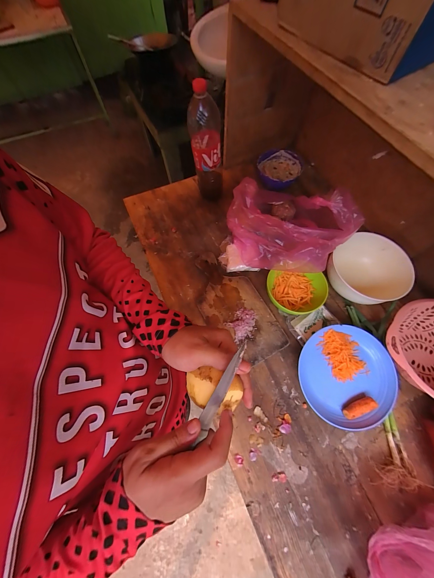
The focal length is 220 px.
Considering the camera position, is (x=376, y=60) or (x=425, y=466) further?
(x=425, y=466)

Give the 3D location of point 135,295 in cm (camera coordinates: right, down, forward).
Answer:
(-11.5, 1.0, 30.6)

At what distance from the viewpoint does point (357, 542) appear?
16.42 inches

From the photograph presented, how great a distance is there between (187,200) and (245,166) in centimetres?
27.2

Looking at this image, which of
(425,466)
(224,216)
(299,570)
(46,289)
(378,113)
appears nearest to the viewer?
(46,289)

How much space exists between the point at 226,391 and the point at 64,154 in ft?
6.94

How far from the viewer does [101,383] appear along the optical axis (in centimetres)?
24.4

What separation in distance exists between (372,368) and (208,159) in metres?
0.68

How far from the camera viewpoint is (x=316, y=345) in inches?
21.18

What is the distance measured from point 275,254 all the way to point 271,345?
0.758ft

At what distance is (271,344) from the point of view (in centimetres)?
55.3

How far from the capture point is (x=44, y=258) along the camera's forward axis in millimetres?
204

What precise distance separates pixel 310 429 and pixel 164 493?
1.335 feet

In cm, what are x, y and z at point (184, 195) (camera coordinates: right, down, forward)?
(-11.4, -32.6, 75.3)

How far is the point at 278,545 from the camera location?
0.41m

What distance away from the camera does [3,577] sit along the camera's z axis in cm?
14.5

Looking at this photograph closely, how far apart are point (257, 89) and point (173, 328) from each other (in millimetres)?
718

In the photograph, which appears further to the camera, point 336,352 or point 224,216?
point 224,216

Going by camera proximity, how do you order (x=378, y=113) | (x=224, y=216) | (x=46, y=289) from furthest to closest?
(x=224, y=216) > (x=378, y=113) > (x=46, y=289)

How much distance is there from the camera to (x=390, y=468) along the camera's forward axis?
0.44 m

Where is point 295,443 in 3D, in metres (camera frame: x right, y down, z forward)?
(0.175, 0.344, 0.482)

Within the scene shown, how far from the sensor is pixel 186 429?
0.24 metres

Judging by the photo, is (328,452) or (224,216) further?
(224,216)
